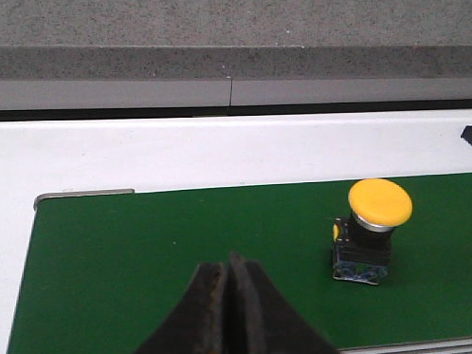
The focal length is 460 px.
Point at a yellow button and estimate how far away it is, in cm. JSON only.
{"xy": [377, 199], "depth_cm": 29.2}
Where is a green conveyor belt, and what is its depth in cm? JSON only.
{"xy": [114, 258], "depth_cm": 33.9}
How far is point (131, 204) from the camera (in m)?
0.38
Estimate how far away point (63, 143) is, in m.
0.52
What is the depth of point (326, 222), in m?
0.37
